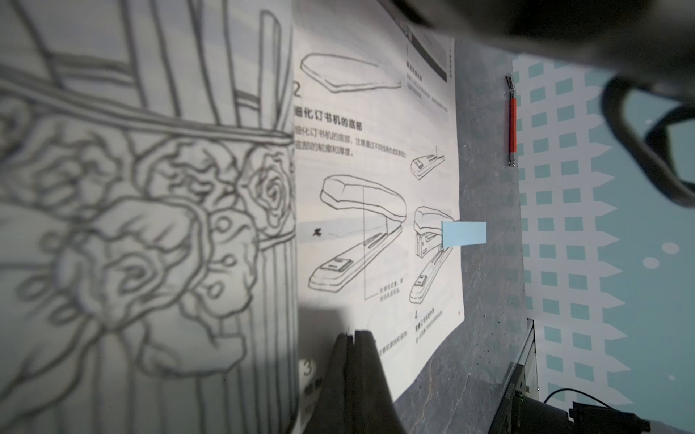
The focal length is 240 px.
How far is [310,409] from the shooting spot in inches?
3.36

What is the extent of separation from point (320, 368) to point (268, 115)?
0.269 feet

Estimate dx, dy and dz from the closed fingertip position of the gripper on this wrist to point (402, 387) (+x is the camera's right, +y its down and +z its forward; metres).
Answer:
(0.033, 0.053, 0.057)

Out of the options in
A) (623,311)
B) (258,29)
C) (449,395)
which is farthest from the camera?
(623,311)

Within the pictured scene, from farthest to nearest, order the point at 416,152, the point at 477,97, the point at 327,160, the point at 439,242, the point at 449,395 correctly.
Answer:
the point at 477,97
the point at 449,395
the point at 439,242
the point at 416,152
the point at 327,160

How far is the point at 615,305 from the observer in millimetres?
486

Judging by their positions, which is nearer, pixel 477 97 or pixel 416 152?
pixel 416 152

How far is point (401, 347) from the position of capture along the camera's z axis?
0.441 ft

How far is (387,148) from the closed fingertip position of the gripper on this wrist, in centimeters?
8.8

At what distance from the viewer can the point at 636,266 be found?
0.472 meters

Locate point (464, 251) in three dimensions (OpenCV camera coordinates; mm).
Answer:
(122, 40, 256)

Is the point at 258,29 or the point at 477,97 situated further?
the point at 477,97

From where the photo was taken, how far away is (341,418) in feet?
0.199

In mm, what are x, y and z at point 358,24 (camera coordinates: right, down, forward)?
(4, -79, 109)

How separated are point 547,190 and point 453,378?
21.57 inches

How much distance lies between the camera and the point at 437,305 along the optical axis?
171 mm

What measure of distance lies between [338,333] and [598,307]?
0.675 m

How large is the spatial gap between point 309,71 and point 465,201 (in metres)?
0.233

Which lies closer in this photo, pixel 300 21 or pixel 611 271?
pixel 300 21

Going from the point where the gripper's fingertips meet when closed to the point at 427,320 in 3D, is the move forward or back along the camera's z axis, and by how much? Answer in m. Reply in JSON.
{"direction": "forward", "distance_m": 0.064}

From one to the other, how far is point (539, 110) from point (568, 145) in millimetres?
106

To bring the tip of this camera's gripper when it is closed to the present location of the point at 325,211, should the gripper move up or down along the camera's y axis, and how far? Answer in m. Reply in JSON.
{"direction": "up", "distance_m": 0.051}

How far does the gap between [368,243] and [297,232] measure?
0.041 m

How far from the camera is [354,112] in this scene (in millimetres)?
106

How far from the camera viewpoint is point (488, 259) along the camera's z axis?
32.5 cm

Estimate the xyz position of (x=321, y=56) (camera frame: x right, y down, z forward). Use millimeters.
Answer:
(-11, -54, 92)

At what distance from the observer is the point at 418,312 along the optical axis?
148mm
